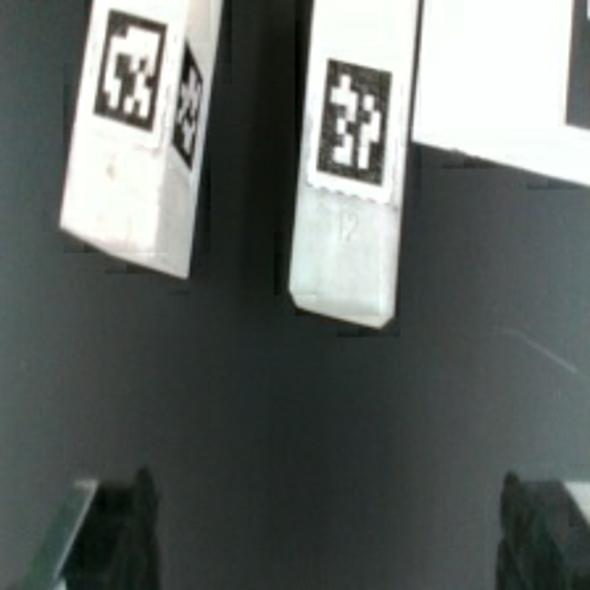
Between point x=114, y=101 and point x=435, y=46, the more distant from the lens is point x=435, y=46.
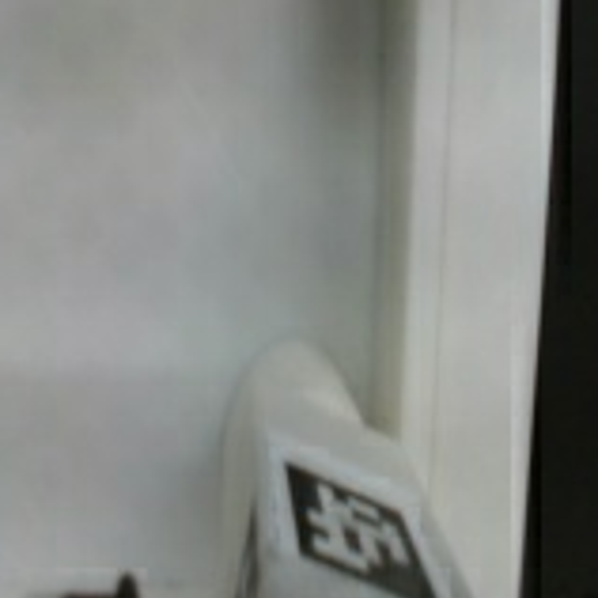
Between point x=569, y=300 and point x=308, y=459, the more distant from the lens is point x=569, y=300.
